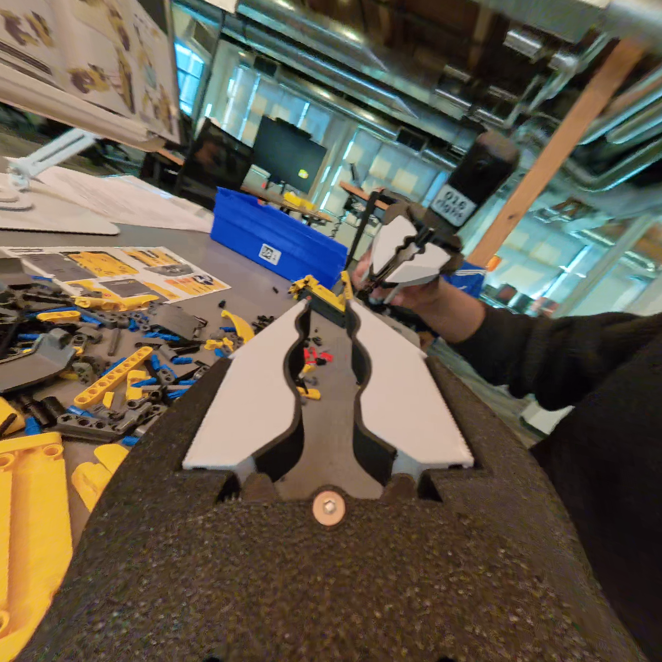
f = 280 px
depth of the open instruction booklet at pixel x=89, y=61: 27.6 cm.
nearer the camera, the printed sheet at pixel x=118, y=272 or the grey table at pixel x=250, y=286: The printed sheet.
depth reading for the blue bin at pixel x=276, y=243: 57.3 cm.
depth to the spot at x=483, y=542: 4.7 cm.
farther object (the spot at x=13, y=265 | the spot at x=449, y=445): The spot at x=13, y=265.
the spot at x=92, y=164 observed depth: 321.9 cm.
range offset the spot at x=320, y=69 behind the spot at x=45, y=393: 451.9 cm.
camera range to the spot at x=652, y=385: 23.3 cm.
